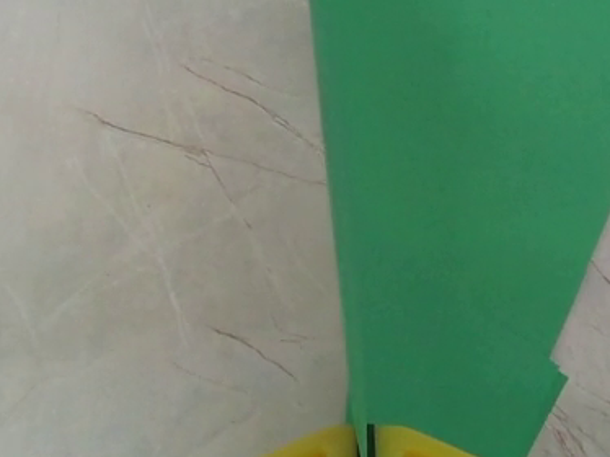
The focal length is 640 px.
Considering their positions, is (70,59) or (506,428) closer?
(506,428)

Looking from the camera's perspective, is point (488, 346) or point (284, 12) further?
point (284, 12)

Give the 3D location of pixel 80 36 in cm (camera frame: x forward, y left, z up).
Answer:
(14.0, 4.8, 4.1)

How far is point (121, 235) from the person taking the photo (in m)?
0.128

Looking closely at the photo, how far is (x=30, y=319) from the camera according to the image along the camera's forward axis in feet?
0.409

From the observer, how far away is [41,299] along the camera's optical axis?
125 millimetres

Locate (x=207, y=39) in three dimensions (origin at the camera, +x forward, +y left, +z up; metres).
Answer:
(0.139, 0.021, 0.040)

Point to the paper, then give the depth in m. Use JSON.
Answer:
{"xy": [496, 105], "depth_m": 0.131}

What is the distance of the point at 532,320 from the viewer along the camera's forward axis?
119mm

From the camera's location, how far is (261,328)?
0.399 ft

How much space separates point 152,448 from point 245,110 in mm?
67

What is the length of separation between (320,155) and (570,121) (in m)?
0.052

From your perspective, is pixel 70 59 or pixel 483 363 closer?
pixel 483 363

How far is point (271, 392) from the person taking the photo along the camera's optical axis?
0.118m

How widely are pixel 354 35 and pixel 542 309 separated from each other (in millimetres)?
69

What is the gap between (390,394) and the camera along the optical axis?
0.116m

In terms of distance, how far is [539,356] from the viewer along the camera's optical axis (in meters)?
0.117
